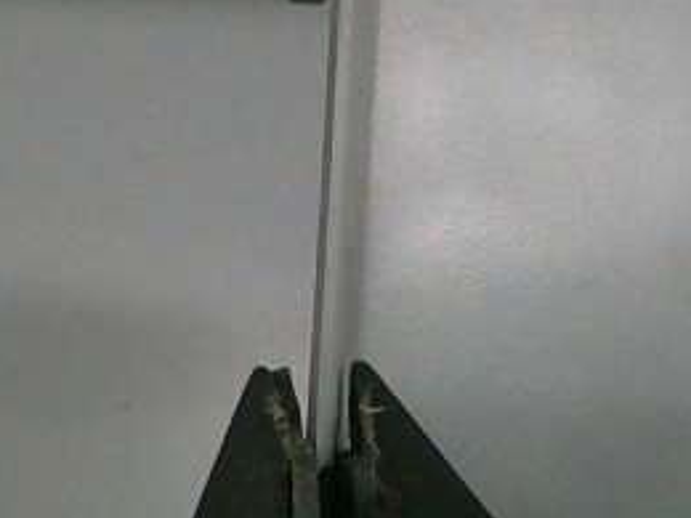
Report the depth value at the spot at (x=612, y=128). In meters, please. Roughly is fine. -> I'd estimate 0.12m.
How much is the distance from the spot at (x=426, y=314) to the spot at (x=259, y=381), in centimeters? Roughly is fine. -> ~3cm
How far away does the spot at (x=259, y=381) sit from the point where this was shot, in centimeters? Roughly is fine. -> 9cm, roughly.
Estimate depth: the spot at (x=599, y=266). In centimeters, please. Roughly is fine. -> It's about 12cm away.
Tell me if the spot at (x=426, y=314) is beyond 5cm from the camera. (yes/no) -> Yes.
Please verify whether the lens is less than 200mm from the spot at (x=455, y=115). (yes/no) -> Yes.
